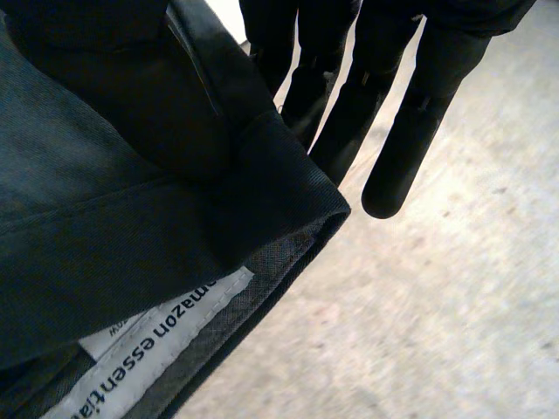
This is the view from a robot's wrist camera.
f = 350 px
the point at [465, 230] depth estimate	682 millimeters
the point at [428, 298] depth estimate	641 millimeters
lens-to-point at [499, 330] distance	606 millimeters
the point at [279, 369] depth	616 millimeters
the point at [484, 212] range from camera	691 millimeters
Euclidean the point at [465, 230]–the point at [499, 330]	191 millimeters
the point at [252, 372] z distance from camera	618 millimeters
